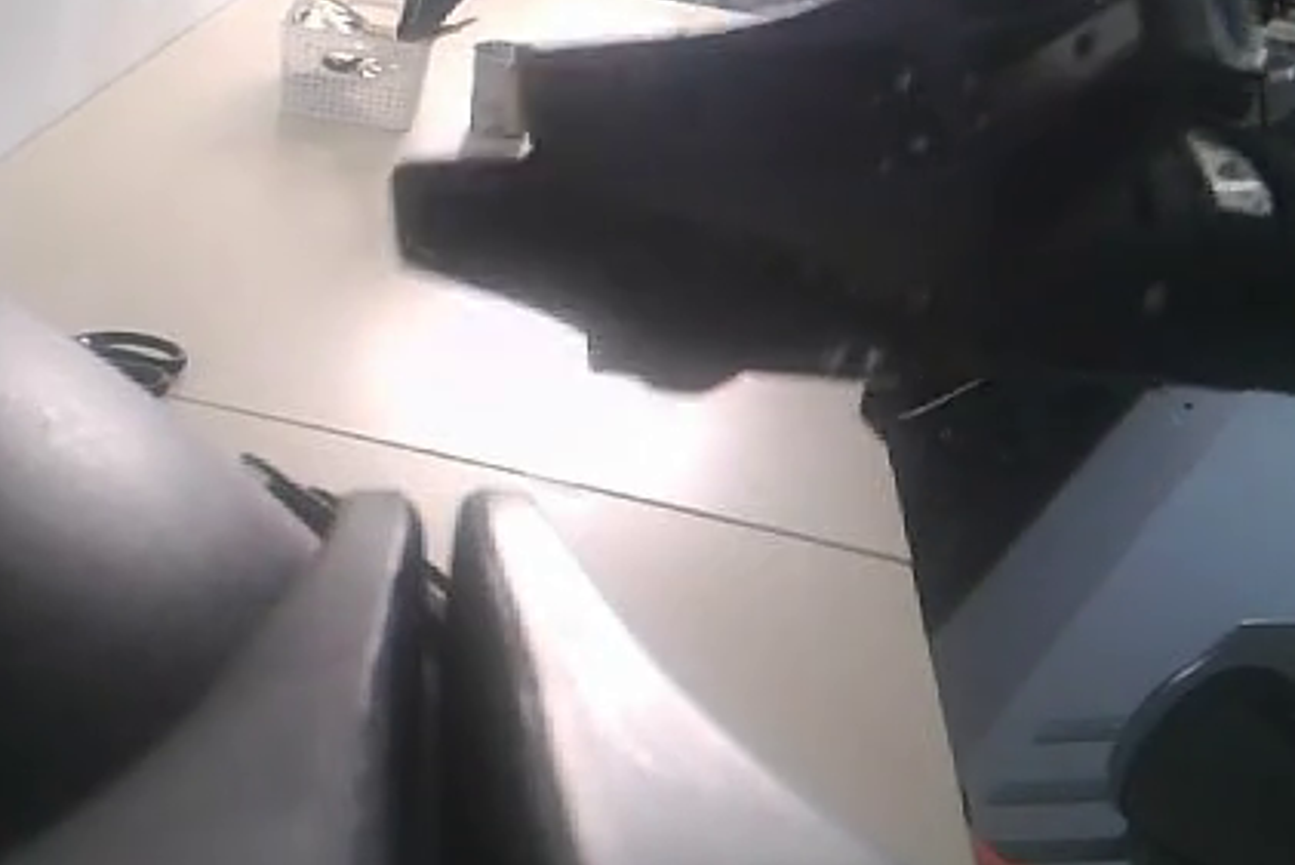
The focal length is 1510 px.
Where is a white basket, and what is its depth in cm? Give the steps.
Pixel: (355, 75)
Endpoints: (285, 41), (427, 66)
Size in pixels = sqrt((427 - 285)^2 + (66 - 41)^2) = 144 px
Real size ≈ 11.7 cm
Distance from the camera = focal length * real size / size in pixels = 1510 * 11.7 / 144 = 122.7 cm
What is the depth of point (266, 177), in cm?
112.1
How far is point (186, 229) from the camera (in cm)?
102.0
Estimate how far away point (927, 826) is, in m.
0.59
